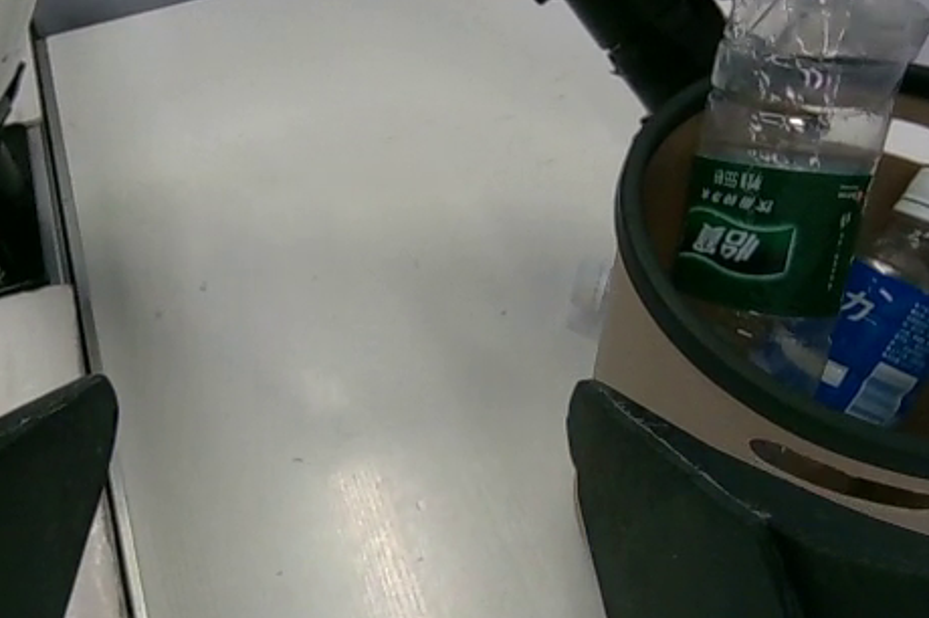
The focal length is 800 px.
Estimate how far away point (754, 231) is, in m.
0.29
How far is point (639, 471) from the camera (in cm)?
11.0
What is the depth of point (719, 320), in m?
0.30
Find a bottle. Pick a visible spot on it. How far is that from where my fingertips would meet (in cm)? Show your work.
Where the fingertips would meet: at (338, 397), depth ≈ 14.9 cm
Bottle: at (820, 47), depth ≈ 28.0 cm
Ahead = object depth - fingertip depth = 28.0 - 14.9 = 13.1 cm
Right of the fingertips ≈ 16.7 cm
Down from the fingertips ≈ -10.8 cm
Straight-line distance = √(ahead² + right² + down²) = √(13.1² + 16.7² + (-10.8)²) = 23.8 cm
